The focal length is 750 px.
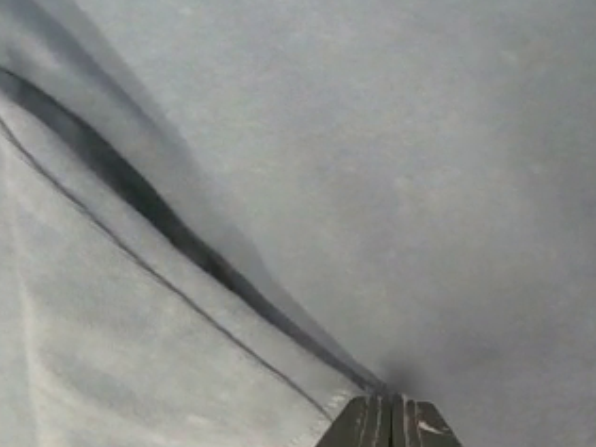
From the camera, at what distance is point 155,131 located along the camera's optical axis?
0.482 ft

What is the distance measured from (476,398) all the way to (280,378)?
0.136ft

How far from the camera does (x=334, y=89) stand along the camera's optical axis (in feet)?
0.437

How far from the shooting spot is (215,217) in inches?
5.92

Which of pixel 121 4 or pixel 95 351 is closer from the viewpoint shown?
pixel 121 4

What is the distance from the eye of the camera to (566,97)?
0.121 m

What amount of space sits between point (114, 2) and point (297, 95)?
36 mm

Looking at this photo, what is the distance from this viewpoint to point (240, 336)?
156 mm

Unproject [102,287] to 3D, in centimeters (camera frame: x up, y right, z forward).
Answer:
(-1.4, -4.1, 16.2)

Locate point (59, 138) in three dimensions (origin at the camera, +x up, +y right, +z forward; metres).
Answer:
(0.016, -0.045, 0.150)

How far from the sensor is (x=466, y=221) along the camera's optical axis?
133 millimetres

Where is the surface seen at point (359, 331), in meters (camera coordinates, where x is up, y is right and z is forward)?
(-0.022, 0.013, 0.149)

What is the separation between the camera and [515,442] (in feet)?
0.481

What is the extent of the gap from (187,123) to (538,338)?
0.078 metres

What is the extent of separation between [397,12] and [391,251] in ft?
0.140

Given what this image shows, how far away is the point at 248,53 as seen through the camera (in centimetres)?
13.6

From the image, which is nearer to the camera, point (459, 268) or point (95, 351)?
point (459, 268)

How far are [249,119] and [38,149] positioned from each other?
0.138ft

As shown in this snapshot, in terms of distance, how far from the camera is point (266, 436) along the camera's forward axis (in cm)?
16.3

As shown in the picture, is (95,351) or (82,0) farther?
(95,351)

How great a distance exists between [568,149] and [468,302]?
0.034 m
